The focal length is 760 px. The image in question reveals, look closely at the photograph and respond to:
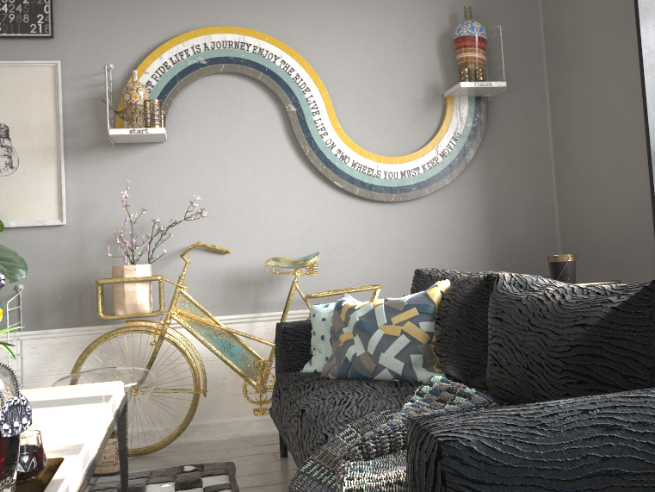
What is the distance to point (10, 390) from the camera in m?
1.29

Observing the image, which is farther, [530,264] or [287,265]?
[530,264]

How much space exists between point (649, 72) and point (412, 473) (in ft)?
8.42

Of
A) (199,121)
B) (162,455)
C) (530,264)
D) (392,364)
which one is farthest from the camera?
(530,264)

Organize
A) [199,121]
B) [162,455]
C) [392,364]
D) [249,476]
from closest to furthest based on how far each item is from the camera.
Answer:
1. [392,364]
2. [249,476]
3. [162,455]
4. [199,121]

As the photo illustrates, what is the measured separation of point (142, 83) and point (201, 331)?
1262mm

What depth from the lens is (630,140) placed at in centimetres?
344

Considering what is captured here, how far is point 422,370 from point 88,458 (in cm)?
132

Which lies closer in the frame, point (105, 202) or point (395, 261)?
point (105, 202)

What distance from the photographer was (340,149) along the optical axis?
3.96m

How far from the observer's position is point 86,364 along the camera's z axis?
3765 mm

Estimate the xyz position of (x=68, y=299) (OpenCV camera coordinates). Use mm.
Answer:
(-1248, 254, 3757)

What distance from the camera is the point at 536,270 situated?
13.7 feet

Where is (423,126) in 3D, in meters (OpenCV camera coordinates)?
(0.52, -0.65, 4.08)

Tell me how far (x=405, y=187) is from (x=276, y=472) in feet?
5.29

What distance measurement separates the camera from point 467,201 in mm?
4117

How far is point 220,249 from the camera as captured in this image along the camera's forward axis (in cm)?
351

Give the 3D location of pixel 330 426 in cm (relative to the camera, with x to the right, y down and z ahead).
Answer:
(1, 53, 229)

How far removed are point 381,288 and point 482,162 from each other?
0.89 metres

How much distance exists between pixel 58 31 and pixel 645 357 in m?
3.20

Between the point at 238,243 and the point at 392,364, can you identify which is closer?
the point at 392,364

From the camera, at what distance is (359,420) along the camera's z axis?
2062mm

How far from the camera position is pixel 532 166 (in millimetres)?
4187
